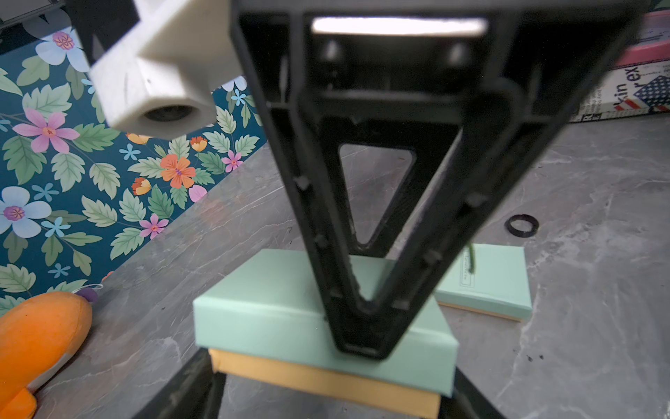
How far does the camera sit from the point at (552,230)? About 22.1 cm
Work out how far the point at (176,329) is from the camera's viewpoint. About 31.5 cm
How far away does the point at (568,182) sit from the point where this was shot? About 24.7 cm
Estimate depth: the point at (589,401). About 14.7 cm
How far away from the viewer does the point at (272,218) sit? About 40.4 cm
How far does the camera sit from the point at (58,80)? About 40.4 cm
Could you check if the point at (173,289) is closer to the camera than 80 cm? Yes
What is the Euclidean distance between the point at (552,230) and the point at (568,182)? About 6.6 cm
